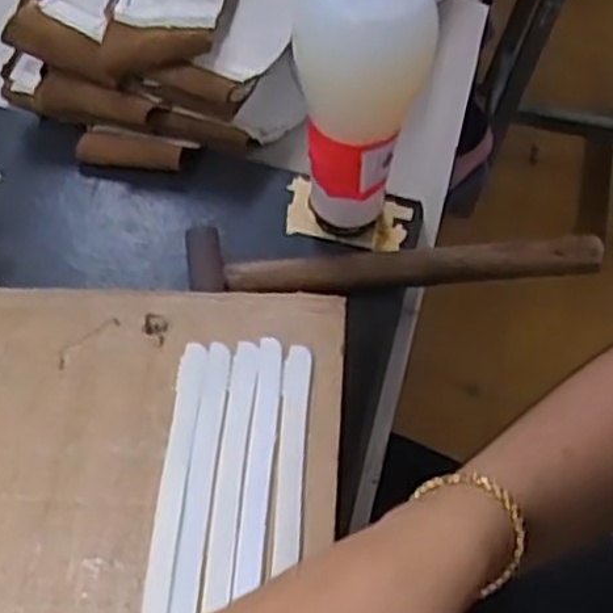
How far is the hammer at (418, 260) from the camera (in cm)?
54.8
